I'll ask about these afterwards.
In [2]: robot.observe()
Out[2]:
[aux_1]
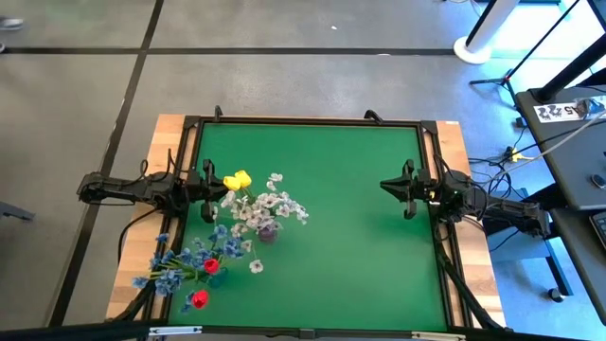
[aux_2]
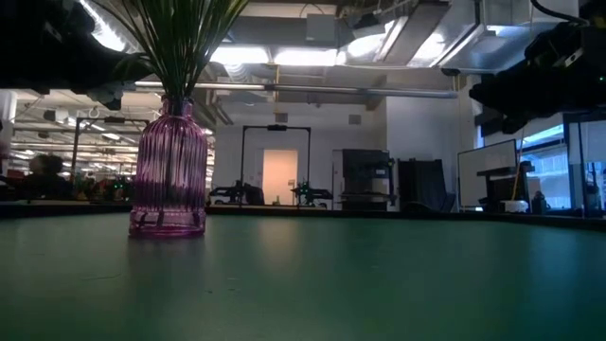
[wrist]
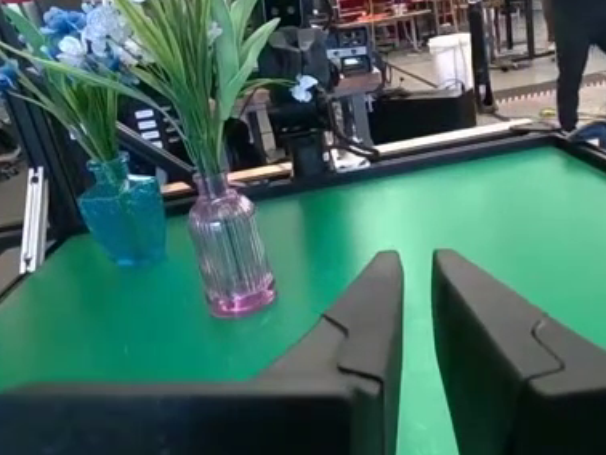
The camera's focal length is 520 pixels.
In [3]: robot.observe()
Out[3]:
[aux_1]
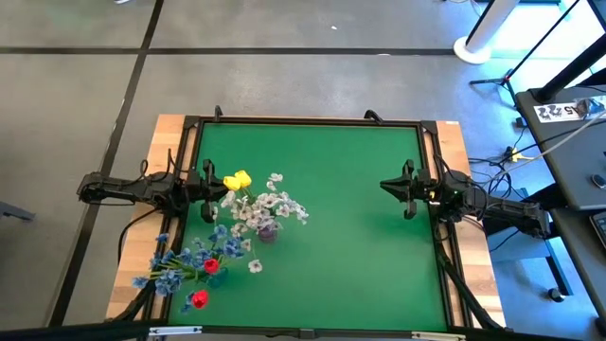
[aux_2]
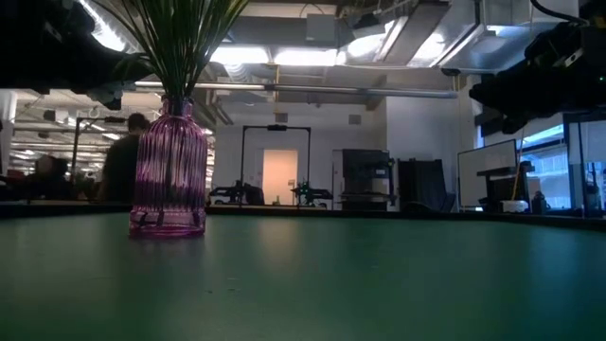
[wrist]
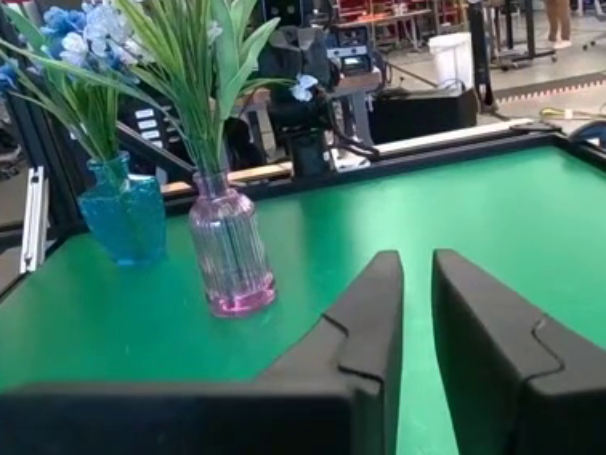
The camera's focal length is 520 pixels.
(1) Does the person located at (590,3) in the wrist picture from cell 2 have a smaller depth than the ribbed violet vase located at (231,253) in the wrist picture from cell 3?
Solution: No
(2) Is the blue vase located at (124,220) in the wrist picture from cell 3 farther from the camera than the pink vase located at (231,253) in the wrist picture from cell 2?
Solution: Yes
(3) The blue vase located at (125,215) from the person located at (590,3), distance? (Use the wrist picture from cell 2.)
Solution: Approximately 2.513 m
